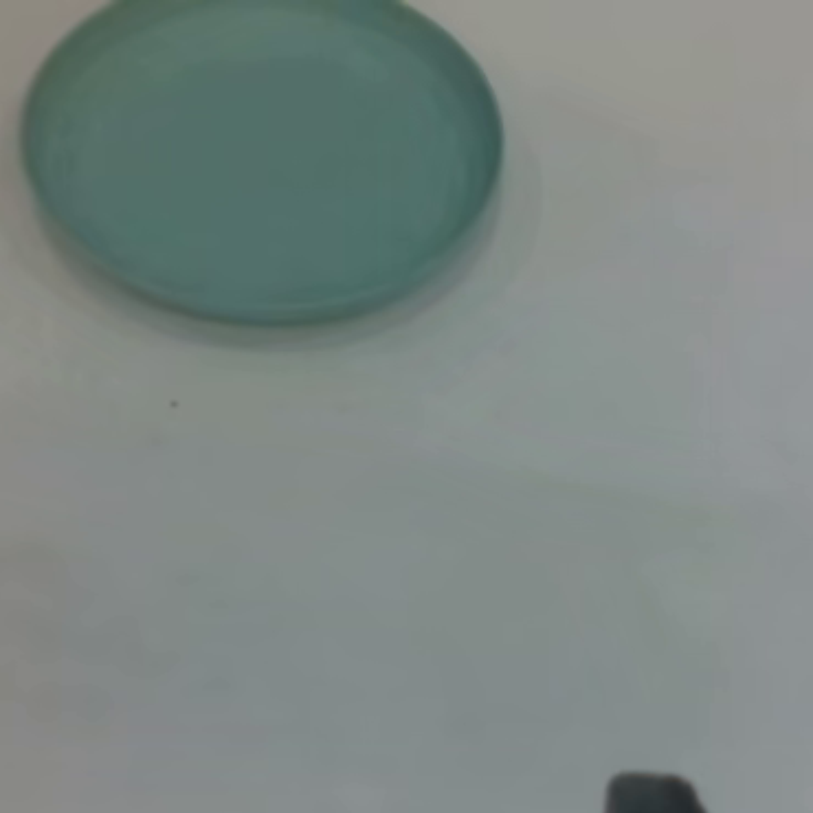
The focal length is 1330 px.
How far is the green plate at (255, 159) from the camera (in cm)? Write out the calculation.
Actual size ≈ 20.4 cm
Edges: (25, 161), (499, 161)
Apparent size = 499 − 25 = 474 px
Distance = focal length × actual size ÷ apparent size = 1330 × 20.4 ÷ 474 = 57.2 cm
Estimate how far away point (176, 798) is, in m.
0.446
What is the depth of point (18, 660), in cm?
46.8
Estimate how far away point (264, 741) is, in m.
0.458
